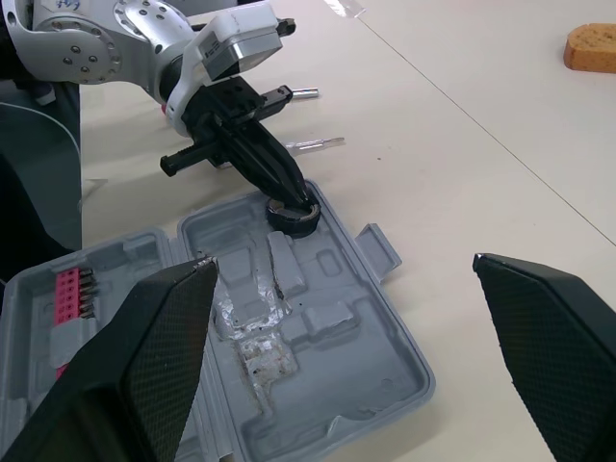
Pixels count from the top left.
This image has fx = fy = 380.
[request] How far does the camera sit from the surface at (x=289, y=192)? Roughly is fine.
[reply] about 29 cm
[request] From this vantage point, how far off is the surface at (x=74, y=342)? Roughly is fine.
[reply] about 25 cm
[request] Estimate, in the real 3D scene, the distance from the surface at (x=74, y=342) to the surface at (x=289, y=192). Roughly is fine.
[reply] about 18 cm
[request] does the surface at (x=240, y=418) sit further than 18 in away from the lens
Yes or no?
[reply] no
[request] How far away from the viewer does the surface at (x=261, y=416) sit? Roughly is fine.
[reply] about 22 cm
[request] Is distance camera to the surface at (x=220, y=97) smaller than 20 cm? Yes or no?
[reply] no
